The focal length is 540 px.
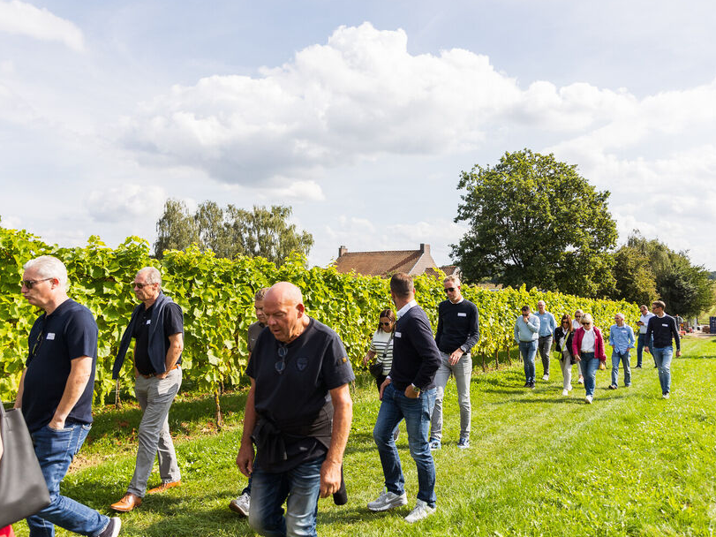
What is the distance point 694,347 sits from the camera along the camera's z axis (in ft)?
89.5

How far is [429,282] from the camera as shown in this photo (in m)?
14.5

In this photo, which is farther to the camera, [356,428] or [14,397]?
[356,428]

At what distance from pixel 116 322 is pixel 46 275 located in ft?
13.9

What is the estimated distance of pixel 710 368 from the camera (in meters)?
15.6

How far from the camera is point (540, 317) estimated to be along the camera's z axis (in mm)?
15037

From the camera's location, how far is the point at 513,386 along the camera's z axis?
12654 mm

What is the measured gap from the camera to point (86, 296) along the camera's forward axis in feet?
23.9

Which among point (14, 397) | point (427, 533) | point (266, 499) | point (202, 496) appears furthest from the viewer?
point (14, 397)

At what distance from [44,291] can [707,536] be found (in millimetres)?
5042

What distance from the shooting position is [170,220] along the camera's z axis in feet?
171

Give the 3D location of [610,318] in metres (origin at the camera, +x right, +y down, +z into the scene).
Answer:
(13.25, 2.62, 27.87)

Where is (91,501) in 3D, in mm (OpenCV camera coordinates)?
(-2475, 2165, 5196)

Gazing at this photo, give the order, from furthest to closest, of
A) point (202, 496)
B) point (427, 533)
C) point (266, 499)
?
1. point (202, 496)
2. point (427, 533)
3. point (266, 499)

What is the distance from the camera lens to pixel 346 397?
3.05 m

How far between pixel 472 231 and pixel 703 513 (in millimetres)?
37995

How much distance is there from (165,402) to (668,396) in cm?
956

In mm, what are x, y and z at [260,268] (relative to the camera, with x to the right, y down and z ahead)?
(-1719, 8, 9647)

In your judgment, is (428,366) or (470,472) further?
(470,472)

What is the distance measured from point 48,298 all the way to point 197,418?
549 centimetres

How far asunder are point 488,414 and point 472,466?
3.26m

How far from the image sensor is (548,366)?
14212 mm
